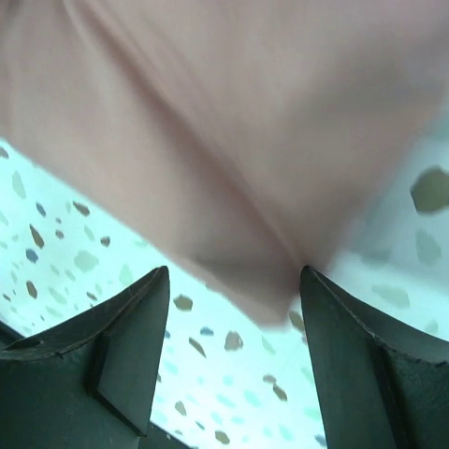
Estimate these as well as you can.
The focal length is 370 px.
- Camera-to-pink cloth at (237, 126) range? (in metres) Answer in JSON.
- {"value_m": 0.151}
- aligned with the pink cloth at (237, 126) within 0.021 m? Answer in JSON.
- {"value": false}
